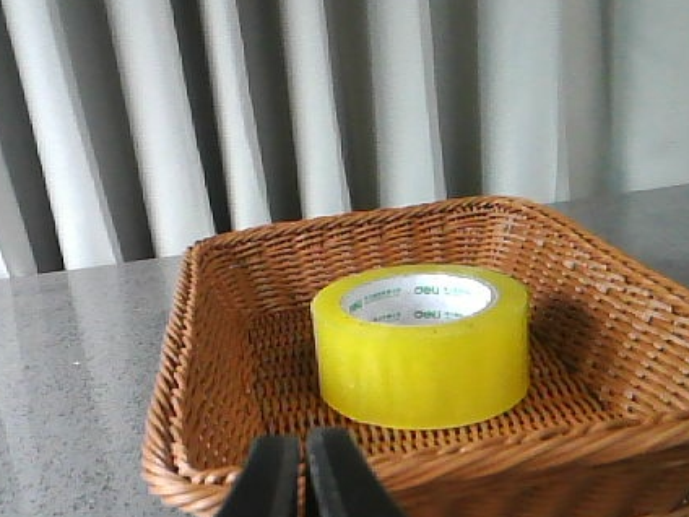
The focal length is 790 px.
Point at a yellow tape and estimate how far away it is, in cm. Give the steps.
Pixel: (421, 345)
Endpoints: (315, 349), (526, 344)
Size in pixels = √((526 - 315)² + (349 - 344)²) = 211 px
True size ≈ 10.6 cm
Depth = focal length · true size / size in pixels = 790 · 10.6 / 211 = 39.7 cm
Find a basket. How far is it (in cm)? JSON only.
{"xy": [660, 392], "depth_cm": 36.0}
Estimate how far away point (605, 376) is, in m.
0.40
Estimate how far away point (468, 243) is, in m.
0.57
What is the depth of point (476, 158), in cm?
80.7
